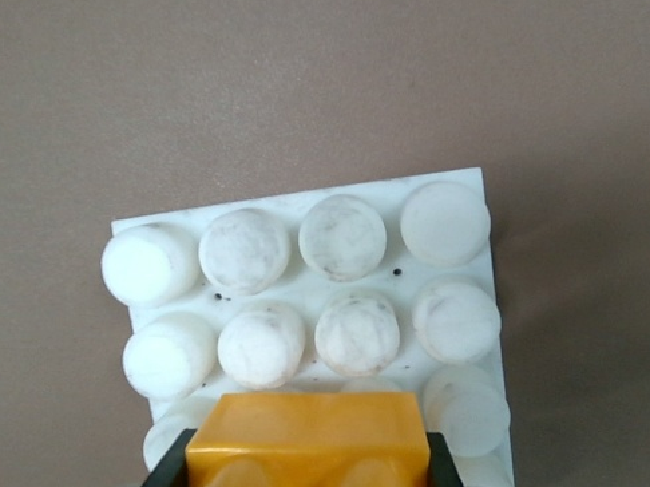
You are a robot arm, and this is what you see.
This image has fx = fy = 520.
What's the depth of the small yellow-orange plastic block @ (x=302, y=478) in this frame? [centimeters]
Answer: 12.7
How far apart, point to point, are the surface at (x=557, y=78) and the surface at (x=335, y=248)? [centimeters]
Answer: 9.5
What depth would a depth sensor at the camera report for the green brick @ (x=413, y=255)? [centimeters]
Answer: no green brick visible
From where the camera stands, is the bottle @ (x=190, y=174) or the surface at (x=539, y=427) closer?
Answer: no bottle in view
